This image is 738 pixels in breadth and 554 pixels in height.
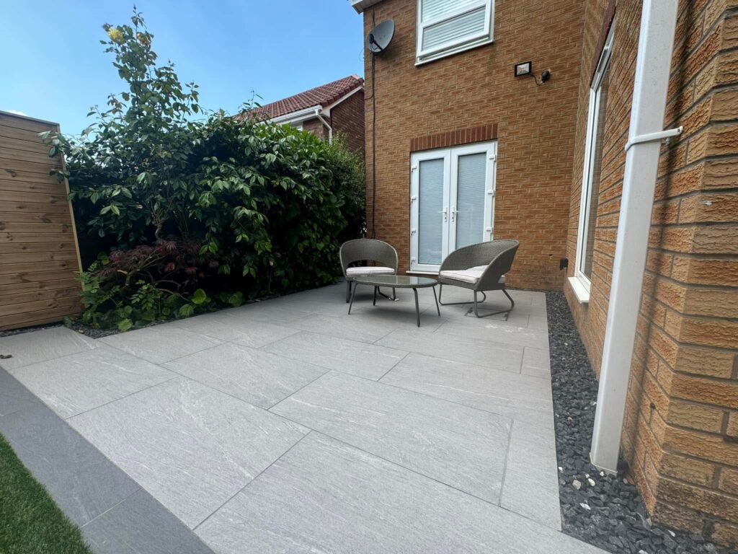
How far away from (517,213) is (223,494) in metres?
4.88

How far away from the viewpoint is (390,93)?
5.70m

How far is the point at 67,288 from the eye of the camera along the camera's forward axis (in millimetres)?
3281

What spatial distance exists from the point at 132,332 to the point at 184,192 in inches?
59.3

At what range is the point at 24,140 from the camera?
9.60 ft

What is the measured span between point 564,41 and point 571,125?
1127 millimetres

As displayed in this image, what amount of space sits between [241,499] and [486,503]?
33.2 inches

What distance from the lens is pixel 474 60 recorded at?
4.86m

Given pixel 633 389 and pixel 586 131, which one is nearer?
pixel 633 389

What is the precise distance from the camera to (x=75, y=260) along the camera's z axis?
330cm

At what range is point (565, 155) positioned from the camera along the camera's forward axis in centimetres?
438

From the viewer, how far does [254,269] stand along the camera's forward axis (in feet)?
12.8

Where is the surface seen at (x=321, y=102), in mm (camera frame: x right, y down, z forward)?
(-1285, -4685, 8320)

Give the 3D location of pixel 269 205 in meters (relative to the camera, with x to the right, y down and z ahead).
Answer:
(-1.23, -0.88, 3.84)

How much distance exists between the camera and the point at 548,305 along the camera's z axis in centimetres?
385

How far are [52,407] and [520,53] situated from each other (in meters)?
6.26

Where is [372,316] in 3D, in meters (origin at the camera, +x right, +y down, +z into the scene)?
(0.04, 0.44, 3.49)

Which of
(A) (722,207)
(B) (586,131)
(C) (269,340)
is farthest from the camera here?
(B) (586,131)

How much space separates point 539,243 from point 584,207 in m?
1.45

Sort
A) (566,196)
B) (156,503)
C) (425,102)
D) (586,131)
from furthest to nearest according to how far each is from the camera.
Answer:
(425,102) > (566,196) > (586,131) > (156,503)

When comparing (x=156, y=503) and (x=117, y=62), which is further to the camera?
(x=117, y=62)

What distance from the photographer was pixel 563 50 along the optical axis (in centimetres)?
427

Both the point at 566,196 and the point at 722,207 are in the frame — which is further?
the point at 566,196
